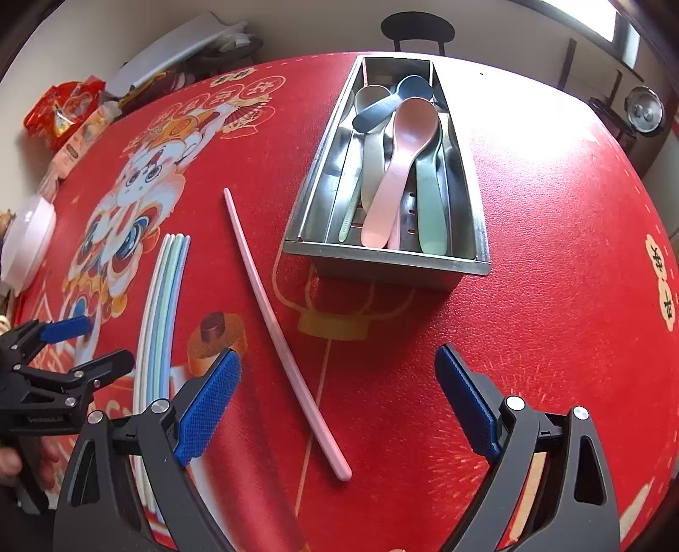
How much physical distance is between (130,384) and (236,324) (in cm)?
10.9

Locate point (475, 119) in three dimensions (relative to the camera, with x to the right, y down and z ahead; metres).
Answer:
(0.147, -0.170, 0.207)

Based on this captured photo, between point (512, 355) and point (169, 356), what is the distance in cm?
21.4

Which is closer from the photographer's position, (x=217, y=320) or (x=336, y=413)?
(x=336, y=413)

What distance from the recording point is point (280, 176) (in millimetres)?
199

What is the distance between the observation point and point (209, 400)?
8.1 cm

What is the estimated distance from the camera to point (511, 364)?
118 millimetres

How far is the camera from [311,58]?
333 mm

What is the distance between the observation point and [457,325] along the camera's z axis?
0.133 meters

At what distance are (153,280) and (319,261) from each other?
0.139 meters

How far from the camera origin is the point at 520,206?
15.8cm

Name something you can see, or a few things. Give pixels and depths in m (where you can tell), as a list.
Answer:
- pink spoon (399,170): 0.154 m
- white bowl (29,237)
- steel pot (645,110)
- black chair (418,27)
- blue spoon (382,108): 0.173 m
- lone pink chopstick (278,338): 0.139 m

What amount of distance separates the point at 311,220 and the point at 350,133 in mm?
112

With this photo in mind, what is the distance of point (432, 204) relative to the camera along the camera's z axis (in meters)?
0.145

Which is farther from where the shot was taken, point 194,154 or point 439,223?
point 194,154

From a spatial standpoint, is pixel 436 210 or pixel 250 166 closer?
pixel 436 210

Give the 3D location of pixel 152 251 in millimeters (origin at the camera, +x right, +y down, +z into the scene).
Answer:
(-163, -28, 192)

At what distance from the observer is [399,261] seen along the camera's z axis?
11.0cm
